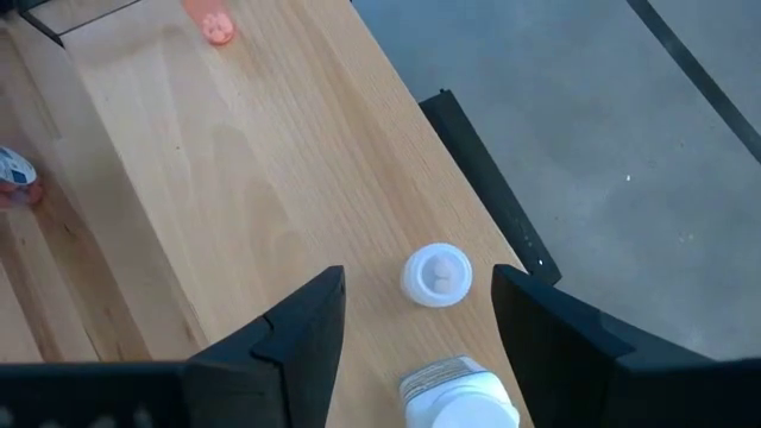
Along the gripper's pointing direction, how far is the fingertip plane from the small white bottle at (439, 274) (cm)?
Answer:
7.2cm.
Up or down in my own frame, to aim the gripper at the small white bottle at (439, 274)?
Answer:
Down.
